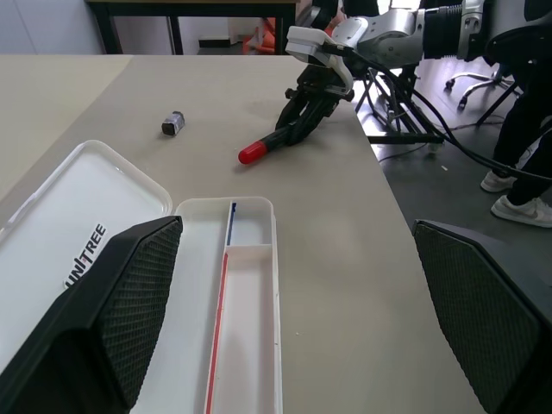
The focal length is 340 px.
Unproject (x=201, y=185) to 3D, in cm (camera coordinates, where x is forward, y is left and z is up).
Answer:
(35.1, 7.4, 2.2)

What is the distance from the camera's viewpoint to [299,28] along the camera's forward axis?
344 millimetres

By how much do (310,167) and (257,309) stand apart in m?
0.187

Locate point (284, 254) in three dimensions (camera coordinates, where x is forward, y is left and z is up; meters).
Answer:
(0.279, -0.008, -0.038)

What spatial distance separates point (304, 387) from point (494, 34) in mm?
365

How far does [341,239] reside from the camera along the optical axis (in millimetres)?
292

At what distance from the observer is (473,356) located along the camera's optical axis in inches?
2.84

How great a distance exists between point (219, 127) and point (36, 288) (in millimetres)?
312

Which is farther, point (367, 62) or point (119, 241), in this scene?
point (367, 62)

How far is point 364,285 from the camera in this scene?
25.7 centimetres

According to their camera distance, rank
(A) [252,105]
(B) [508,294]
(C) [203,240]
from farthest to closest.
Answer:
1. (A) [252,105]
2. (C) [203,240]
3. (B) [508,294]

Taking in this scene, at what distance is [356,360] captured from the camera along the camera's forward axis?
212 millimetres

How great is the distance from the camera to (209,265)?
0.879 ft

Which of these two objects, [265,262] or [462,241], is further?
[265,262]

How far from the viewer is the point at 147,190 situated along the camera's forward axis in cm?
28.9

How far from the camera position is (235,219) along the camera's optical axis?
12.09 inches

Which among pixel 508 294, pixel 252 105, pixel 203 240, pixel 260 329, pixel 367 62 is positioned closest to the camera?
pixel 508 294

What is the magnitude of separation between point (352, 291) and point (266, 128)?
0.267 meters

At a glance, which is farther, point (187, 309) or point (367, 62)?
point (367, 62)

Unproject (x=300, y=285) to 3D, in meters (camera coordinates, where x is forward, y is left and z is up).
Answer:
(0.255, -0.019, -0.058)

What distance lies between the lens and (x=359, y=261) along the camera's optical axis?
274 millimetres
